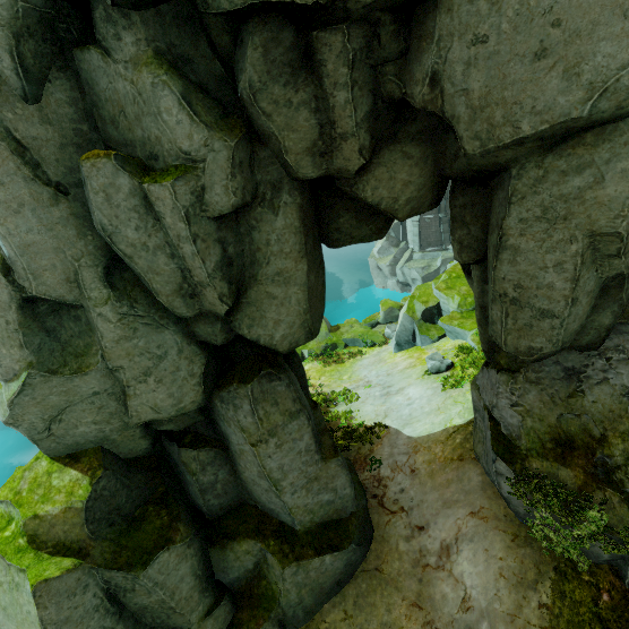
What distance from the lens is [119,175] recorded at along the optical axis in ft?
19.5

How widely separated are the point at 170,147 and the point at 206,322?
11.9ft

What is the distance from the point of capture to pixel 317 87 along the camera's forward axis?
5.63 metres

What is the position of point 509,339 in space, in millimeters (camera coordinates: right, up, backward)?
(3967, -515, -7448)

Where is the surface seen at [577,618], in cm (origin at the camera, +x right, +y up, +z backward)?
(556, -643, -788)

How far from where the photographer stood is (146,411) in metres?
8.44

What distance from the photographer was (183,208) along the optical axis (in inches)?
237

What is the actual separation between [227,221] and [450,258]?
41.6 metres

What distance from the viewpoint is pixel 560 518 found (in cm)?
782

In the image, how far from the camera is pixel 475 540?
9.77 m

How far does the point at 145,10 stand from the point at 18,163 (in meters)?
3.17

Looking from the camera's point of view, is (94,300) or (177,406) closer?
(94,300)

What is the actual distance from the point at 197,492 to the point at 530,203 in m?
10.7

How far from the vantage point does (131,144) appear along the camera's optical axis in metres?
6.20

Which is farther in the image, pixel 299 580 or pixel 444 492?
pixel 444 492

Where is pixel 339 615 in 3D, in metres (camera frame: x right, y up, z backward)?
(0.69, -8.28, -10.12)

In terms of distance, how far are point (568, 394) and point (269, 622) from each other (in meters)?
9.42

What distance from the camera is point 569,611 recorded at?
7.98m

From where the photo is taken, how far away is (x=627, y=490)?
291 inches

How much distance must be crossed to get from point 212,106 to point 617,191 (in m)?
6.24

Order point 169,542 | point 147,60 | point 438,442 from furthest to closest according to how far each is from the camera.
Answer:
point 438,442 → point 169,542 → point 147,60

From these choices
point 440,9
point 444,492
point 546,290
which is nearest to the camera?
point 440,9

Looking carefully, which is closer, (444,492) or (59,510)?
(59,510)
